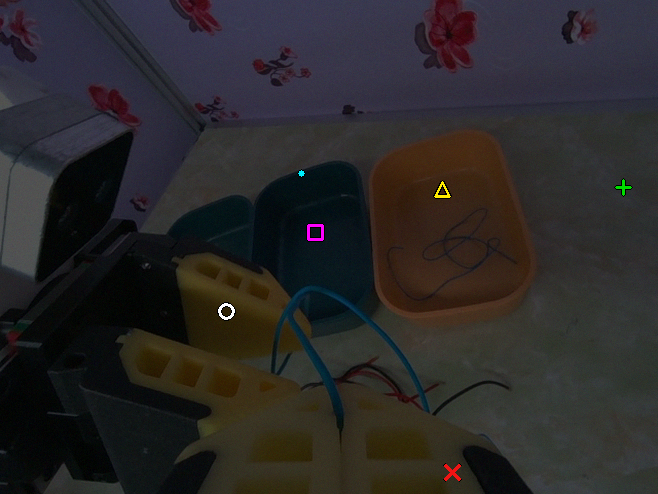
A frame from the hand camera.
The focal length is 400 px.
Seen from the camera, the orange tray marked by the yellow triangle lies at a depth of 54.5 centimetres.
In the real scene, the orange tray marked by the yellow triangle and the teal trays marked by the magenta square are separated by 19.2 centimetres, point to point.
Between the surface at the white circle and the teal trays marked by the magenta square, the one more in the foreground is the surface at the white circle.
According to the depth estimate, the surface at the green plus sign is 45.3 centimetres from the camera.
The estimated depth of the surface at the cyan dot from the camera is 58.3 centimetres.
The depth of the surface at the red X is 5.7 centimetres.
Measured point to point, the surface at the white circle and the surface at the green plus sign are 48.3 centimetres apart.
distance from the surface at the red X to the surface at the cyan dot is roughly 54.7 centimetres
